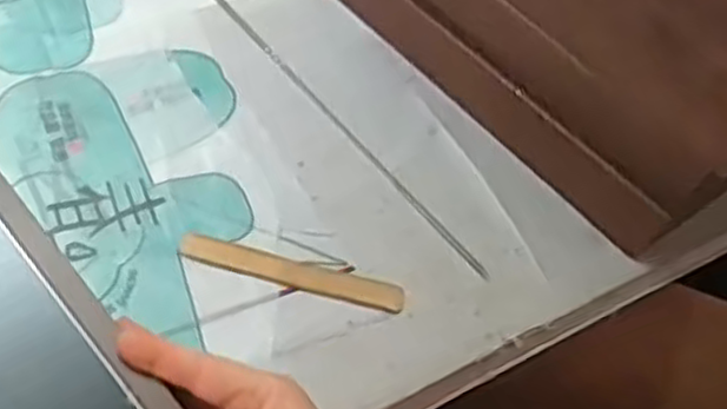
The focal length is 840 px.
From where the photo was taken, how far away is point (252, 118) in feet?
2.04

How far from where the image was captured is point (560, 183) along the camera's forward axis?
0.64 m

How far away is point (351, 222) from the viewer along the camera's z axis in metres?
0.57

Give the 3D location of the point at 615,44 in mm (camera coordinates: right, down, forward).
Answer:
(150, -96, 562)

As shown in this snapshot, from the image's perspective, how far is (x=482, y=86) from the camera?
65.5 centimetres

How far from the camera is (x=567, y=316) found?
57.2 cm

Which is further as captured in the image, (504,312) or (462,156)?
(462,156)

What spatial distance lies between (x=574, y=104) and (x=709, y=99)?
0.10 metres

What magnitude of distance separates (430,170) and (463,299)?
105 mm

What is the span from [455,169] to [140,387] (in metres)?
0.32

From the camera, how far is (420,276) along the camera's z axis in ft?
1.84

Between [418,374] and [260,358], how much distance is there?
0.321ft

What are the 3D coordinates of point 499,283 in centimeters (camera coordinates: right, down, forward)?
(8.7, 5.4, 57.7)

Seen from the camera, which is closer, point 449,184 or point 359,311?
point 359,311

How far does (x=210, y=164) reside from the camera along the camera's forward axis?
583 mm

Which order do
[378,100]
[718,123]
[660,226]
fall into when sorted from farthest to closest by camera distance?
1. [378,100]
2. [660,226]
3. [718,123]

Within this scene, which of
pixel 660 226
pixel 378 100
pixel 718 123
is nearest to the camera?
pixel 718 123

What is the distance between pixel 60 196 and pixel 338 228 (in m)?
0.19

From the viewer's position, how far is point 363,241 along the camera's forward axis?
56.9 centimetres

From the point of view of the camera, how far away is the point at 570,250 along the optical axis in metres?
0.61

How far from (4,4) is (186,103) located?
0.573 ft

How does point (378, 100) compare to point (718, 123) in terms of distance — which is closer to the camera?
point (718, 123)

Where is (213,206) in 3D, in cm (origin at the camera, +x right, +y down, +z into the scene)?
(-10.1, 0.2, 56.1)
